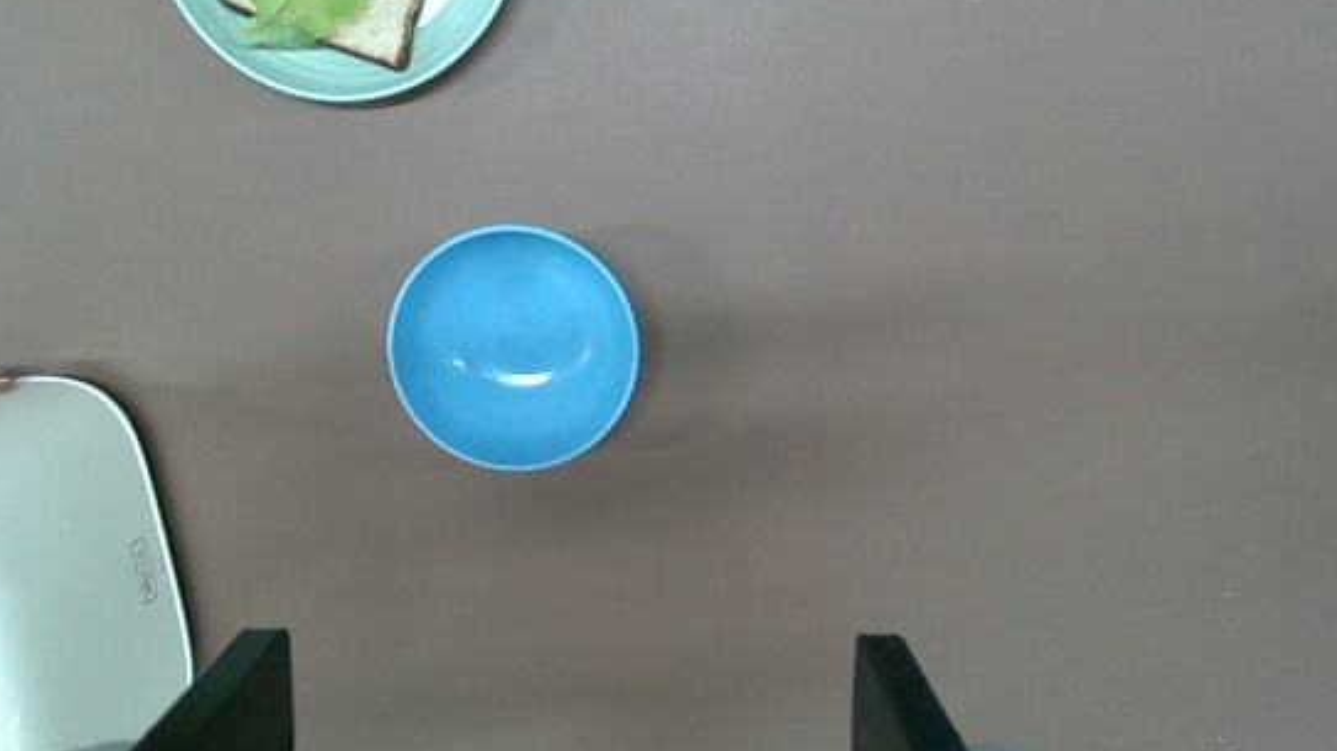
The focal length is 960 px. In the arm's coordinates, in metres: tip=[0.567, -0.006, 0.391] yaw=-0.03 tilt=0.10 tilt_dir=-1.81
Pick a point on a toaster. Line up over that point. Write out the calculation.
Toaster: pixel (16, 621)
Spot straight below the gripper: (635, 272)
Offset right in the image ≈ -0.285 m
Offset up in the image ≈ -0.135 m
Image right, in the arm's axes = (cos(yaw), sin(yaw)) = (cos(-0.03), sin(-0.03)) = (1.000, -0.030)
Image up, in the arm's axes = (-sin(yaw), cos(yaw)) = (0.030, 1.000)
Move = offset right × image right + offset up × image up = -0.285 × (1.000, -0.030) + (-0.135) × (0.030, 1.000) = (-0.289, -0.126) m
Target = tip + move = (0.567, -0.006) + (-0.289, -0.126) = (0.278, -0.132) m
Distance to move = √((-0.289)² + (-0.126)²) = 0.315 m
Lined up before the move (within 0.02 m)? 0.315 ≥ 0.02, so no
